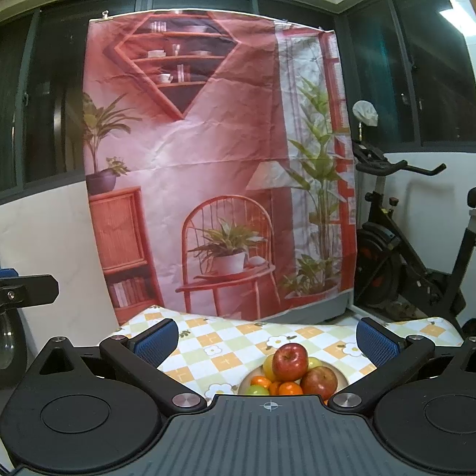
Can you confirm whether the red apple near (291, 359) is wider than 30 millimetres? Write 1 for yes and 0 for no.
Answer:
1
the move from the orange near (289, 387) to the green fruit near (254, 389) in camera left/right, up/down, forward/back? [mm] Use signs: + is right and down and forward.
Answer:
[-55, 15, 22]
